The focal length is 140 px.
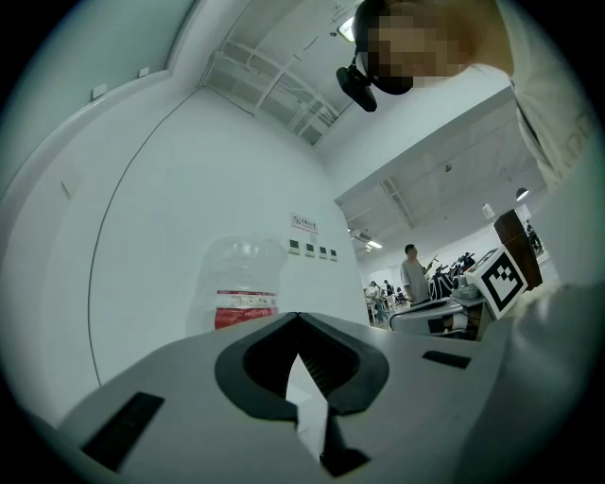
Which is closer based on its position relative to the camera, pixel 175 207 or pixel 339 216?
pixel 175 207

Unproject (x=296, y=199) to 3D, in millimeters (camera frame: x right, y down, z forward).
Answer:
(-49, -341, 1160)

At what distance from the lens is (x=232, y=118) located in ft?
3.390

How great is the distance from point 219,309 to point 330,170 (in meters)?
2.040

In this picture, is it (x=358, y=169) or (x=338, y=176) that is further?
(x=338, y=176)

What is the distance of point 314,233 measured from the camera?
3.727 ft

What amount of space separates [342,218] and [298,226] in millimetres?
809

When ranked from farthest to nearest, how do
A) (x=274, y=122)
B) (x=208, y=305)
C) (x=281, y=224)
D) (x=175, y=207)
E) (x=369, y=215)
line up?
1. (x=369, y=215)
2. (x=274, y=122)
3. (x=281, y=224)
4. (x=175, y=207)
5. (x=208, y=305)

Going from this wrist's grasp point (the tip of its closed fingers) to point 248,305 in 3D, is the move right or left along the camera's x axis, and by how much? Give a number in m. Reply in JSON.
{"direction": "left", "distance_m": 0.149}

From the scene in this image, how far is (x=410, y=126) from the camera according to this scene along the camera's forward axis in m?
1.015

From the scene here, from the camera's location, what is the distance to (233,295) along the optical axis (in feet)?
1.097

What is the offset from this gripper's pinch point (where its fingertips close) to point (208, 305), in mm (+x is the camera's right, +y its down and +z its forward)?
(-254, 118, 206)

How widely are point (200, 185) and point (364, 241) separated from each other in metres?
5.076

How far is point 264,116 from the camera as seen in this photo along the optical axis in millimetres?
1492

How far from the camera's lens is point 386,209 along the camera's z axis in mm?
4079

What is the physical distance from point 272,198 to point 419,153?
1.527m

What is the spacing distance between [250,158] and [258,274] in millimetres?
984

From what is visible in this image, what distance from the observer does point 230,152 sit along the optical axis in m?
0.861

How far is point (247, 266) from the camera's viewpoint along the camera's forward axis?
38.4cm

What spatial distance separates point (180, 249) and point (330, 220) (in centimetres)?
123.9

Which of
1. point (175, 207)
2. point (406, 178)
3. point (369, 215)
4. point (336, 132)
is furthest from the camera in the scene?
point (369, 215)

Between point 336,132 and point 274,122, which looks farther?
point 336,132

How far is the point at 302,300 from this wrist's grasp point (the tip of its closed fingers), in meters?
0.744

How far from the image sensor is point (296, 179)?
51.12 inches

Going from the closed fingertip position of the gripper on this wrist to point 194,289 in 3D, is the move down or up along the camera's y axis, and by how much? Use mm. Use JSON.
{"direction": "down", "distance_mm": 137}

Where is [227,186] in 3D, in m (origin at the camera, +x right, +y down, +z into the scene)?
(-0.436, -0.316, 0.747)

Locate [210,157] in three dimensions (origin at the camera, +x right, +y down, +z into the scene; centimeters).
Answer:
(-57.9, -52.7, 73.2)
